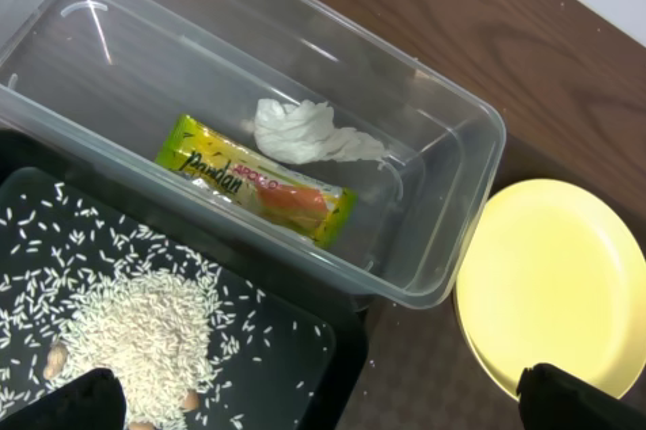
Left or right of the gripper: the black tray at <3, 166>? left
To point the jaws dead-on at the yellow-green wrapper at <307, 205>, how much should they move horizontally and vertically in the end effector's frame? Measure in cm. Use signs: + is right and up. (-0.8, -4.7)
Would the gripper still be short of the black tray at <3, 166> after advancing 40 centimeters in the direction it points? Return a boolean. False
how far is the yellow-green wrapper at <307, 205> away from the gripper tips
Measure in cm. 22.1
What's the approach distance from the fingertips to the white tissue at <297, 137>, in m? 0.231
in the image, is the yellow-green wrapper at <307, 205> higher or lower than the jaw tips Higher
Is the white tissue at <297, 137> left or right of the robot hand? left
